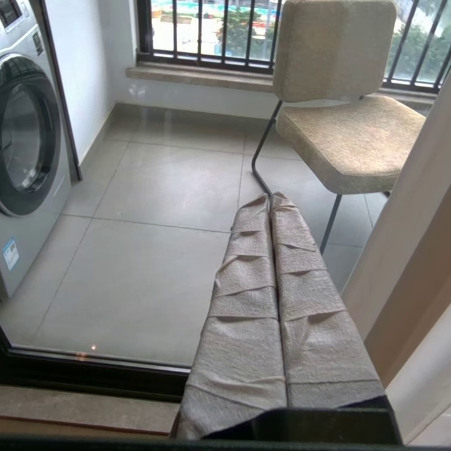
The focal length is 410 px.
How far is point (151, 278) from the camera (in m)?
1.36
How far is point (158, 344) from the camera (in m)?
1.21
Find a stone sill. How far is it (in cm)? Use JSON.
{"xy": [71, 404], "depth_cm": 103.8}
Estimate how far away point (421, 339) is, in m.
0.54
